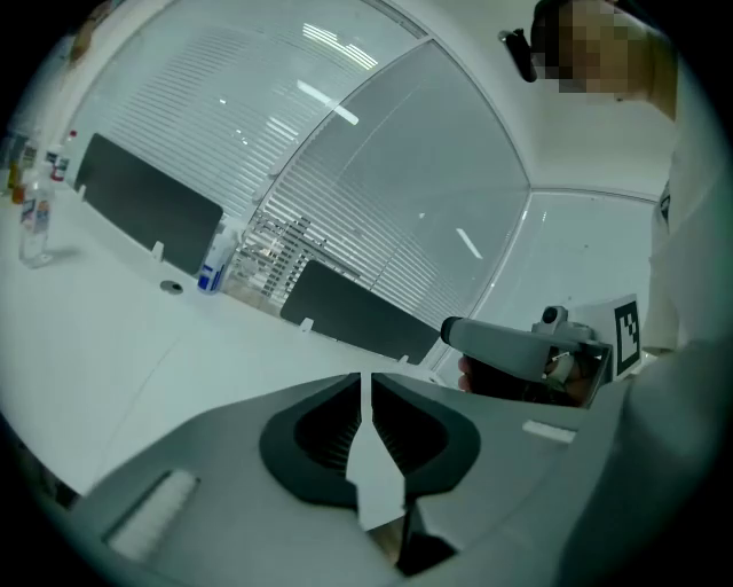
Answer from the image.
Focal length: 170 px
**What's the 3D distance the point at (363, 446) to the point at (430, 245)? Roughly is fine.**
0.79 m

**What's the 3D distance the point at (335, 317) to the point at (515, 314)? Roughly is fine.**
1.05 m

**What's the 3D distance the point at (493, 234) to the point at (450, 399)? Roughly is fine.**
1.23 m

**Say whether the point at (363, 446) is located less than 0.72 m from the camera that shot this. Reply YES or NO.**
YES

